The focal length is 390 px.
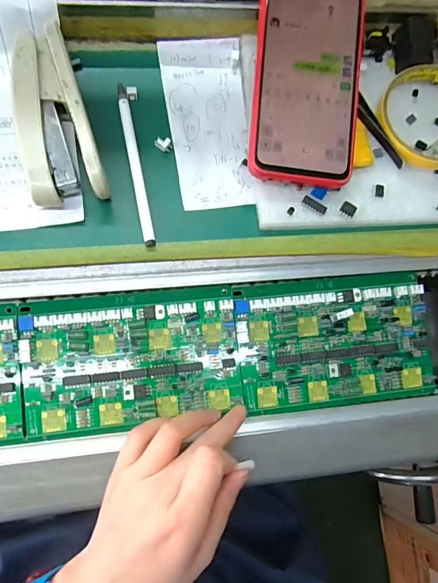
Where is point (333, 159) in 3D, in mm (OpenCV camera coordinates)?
(82, -94, 300)

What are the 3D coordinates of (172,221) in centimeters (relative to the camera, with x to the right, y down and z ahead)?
(-3.5, -5.0, 29.2)

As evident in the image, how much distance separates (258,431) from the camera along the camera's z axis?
0.280m

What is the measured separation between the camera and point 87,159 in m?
0.263

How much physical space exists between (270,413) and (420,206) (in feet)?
0.647

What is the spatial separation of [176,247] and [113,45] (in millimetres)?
170

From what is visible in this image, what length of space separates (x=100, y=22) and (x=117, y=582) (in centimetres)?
37.6

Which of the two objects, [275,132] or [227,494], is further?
[275,132]

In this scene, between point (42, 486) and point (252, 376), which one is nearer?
point (42, 486)

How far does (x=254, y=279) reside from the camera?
11.98 inches

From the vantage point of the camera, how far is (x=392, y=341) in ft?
1.034

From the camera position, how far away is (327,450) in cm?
28.0

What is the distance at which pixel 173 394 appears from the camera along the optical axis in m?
0.277

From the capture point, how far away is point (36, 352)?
0.873ft

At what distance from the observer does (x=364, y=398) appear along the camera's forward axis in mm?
302

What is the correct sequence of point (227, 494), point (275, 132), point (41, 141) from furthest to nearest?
point (275, 132), point (41, 141), point (227, 494)

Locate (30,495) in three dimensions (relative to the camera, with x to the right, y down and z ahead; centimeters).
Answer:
(-12.4, 13.5, 23.7)

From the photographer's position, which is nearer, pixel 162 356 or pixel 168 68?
pixel 162 356

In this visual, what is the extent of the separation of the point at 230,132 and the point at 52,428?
26.0 centimetres

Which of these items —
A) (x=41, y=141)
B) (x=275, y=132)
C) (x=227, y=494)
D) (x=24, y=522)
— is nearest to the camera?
(x=227, y=494)

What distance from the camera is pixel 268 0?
30.2 centimetres

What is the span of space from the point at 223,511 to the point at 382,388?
0.160m

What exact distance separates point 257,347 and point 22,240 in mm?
186
